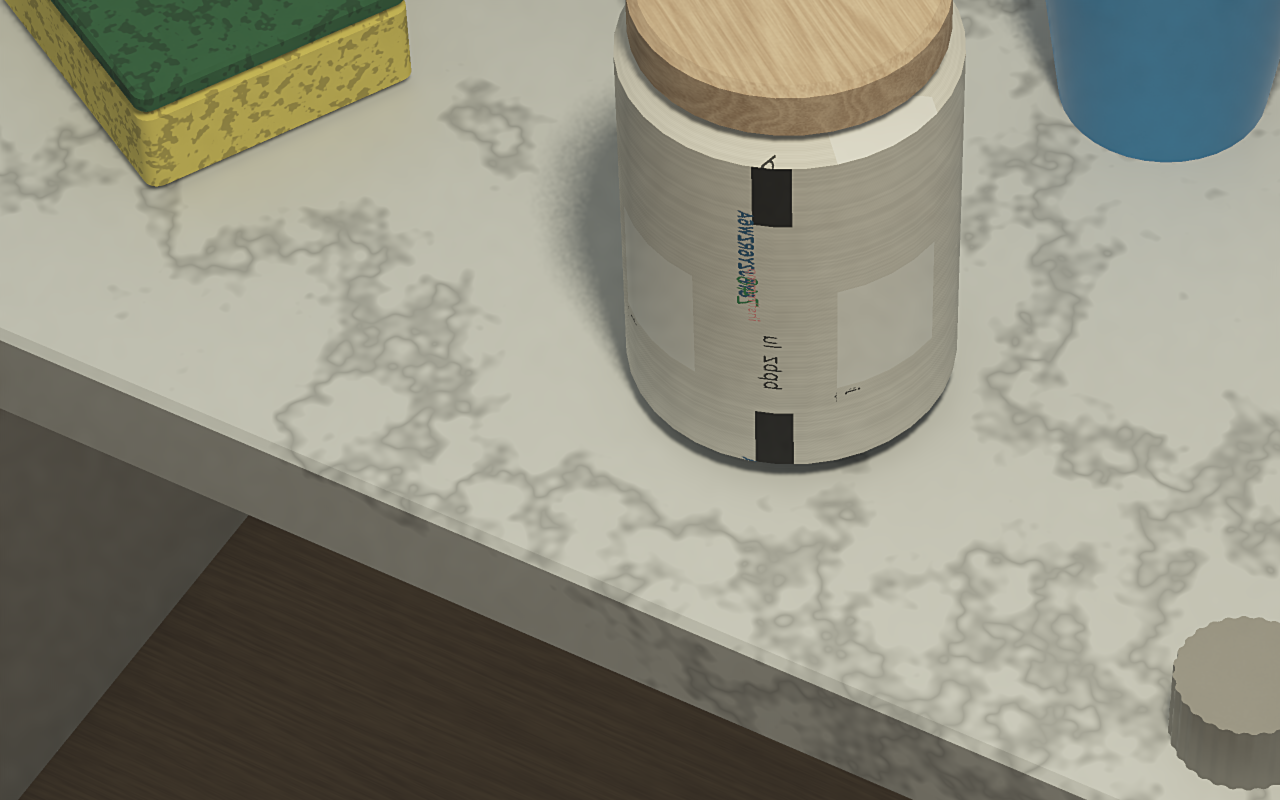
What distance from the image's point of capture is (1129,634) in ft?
3.541

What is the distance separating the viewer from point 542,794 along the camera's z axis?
6.167 feet

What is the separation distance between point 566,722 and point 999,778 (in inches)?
33.37

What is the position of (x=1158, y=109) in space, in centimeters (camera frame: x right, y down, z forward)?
(12.3, -6.9, 116.0)

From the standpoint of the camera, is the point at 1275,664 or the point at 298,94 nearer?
the point at 1275,664

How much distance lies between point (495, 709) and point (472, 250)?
76.1 centimetres

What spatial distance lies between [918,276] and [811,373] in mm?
32

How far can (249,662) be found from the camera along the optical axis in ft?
6.323

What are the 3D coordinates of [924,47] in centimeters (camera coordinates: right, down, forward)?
(6.0, -7.4, 103.5)

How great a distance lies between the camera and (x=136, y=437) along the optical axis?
1.149m

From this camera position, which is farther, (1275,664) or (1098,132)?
(1098,132)

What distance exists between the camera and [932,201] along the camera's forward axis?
1.066 metres

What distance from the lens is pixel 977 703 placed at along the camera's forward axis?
3.503 ft

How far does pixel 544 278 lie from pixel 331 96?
0.251ft

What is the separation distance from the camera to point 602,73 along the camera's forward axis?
1202mm

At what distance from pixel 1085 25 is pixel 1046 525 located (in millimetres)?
125

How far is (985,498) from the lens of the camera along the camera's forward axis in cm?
110.7

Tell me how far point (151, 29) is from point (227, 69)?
22 mm

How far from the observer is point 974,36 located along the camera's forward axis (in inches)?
47.54

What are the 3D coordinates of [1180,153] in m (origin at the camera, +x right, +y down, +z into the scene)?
(0.129, -0.059, 1.174)
